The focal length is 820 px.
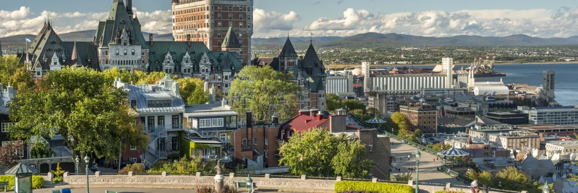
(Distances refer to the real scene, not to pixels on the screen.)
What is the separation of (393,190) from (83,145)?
68.8ft

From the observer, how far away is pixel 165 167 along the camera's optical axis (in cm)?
5147

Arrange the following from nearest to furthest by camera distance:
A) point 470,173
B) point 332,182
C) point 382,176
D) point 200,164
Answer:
point 332,182, point 200,164, point 382,176, point 470,173

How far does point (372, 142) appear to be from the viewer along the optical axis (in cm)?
6128

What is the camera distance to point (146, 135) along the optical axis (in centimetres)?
5681

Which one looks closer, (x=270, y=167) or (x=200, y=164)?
(x=200, y=164)

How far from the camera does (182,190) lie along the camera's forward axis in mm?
44844

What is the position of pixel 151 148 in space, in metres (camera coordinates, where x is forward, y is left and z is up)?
(61.03, 10.32, -3.92)

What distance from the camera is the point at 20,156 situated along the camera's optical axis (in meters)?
54.7

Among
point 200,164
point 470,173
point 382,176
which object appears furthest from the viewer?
point 470,173

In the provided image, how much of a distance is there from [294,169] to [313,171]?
4.18 feet

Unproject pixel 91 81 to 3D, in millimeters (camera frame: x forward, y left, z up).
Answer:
(58188, 14093, 1095)

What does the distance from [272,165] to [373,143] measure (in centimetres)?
873

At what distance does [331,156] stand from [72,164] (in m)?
18.1

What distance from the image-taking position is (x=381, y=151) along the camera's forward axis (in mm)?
61938

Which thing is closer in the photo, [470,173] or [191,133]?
[191,133]

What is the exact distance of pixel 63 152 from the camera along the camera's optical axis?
57281 mm

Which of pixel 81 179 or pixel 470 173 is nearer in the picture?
pixel 81 179

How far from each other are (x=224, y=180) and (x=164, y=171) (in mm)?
3887

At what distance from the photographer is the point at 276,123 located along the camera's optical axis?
6925 centimetres

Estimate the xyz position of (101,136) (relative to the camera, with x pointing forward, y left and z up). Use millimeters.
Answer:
(53031, 12199, -2613)

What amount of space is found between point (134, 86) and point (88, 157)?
23989mm

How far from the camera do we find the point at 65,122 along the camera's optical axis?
5234 centimetres
